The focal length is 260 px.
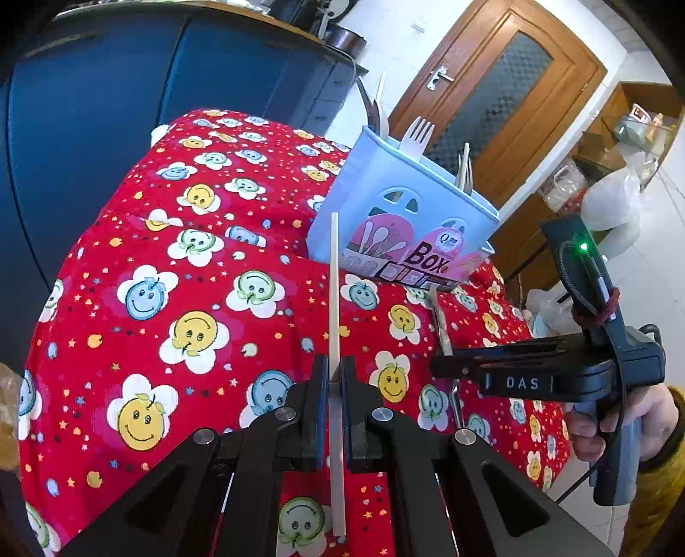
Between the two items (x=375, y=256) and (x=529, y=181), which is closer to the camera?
(x=375, y=256)

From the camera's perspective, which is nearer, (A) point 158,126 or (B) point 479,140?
(A) point 158,126

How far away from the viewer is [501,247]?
1.237 m

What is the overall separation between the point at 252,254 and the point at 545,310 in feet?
2.388

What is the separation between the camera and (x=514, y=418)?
20.7 cm

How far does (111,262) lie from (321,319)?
0.152m

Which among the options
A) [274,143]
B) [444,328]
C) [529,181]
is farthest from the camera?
[529,181]

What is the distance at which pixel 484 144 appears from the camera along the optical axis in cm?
116.0

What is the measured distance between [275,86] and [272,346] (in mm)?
949

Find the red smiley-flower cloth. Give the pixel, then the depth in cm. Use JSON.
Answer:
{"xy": [193, 279], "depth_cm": 15.2}

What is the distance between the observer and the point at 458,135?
46.87 inches

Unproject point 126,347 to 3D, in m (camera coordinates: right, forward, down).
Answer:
(-0.113, 0.107, 0.029)

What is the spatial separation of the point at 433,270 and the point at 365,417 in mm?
203

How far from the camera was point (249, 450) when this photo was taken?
6.3 centimetres

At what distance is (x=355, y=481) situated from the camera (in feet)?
0.403

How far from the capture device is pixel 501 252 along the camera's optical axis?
1.209 meters

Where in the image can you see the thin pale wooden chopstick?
[334, 300]

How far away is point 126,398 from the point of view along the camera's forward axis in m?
0.093

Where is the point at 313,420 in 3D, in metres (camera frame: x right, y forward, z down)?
(-0.008, 0.079, 0.041)
